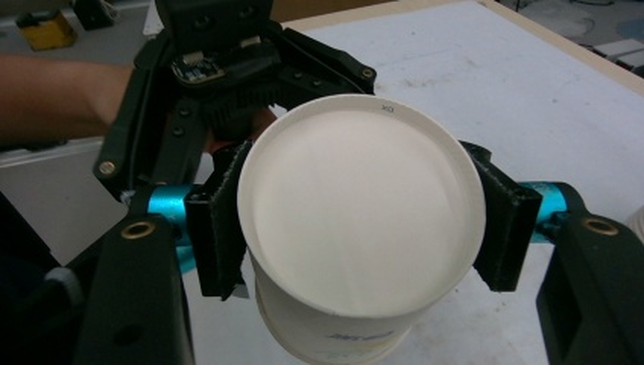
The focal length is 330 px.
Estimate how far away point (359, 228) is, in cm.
8.0
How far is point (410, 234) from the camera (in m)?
0.079
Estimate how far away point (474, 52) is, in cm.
43.6
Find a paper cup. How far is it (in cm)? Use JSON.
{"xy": [360, 201], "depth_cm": 8.3}
